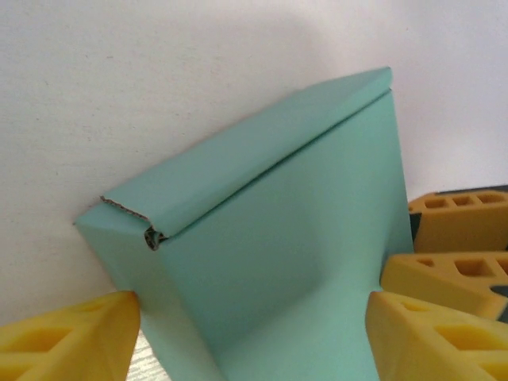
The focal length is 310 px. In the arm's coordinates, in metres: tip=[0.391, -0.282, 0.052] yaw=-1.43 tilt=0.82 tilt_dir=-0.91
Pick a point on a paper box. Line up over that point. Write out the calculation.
Paper box: pixel (251, 242)
Going straight down, the gripper lands at: (257, 305)
Gap right in the image ≈ -0.011 m
Gap up in the image ≈ 0.023 m
Image right, in the arm's axes = (cos(yaw), sin(yaw)) = (cos(-1.43), sin(-1.43)) = (0.140, -0.990)
Image up, in the arm's axes = (-sin(yaw), cos(yaw)) = (0.990, 0.140)
Move = gap right · image right + gap up · image up = -0.011 · (0.140, -0.990) + 0.023 · (0.990, 0.140) = (0.021, 0.014) m
Target = tip + move = (0.391, -0.282) + (0.021, 0.014) = (0.412, -0.268) m
Distance to move = √(0.021² + 0.014²) = 0.025 m
Lined up before the move (within 0.02 m)? 0.025 ≥ 0.02, so no
